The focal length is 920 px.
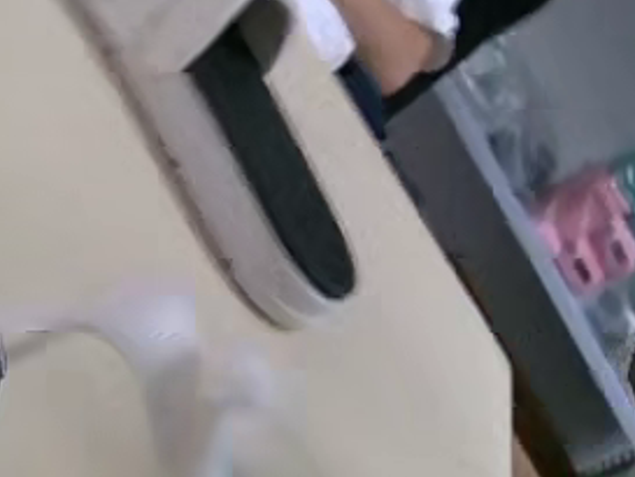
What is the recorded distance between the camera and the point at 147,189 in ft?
1.073

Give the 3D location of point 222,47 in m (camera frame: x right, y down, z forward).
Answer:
(-0.041, -0.080, 0.387)

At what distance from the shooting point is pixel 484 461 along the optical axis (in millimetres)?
529

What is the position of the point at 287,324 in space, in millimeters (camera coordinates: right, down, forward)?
(-13, 35, 367)

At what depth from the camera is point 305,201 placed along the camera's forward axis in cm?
39.0

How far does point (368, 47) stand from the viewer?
110.3 cm

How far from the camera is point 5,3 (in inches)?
11.82

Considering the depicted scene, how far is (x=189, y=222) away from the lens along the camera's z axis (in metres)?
0.343

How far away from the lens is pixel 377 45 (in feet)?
3.616

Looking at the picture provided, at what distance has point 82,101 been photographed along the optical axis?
12.34 inches

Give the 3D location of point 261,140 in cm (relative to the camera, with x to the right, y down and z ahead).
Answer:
(-2.4, -4.0, 37.8)

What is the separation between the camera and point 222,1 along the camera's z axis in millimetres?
337
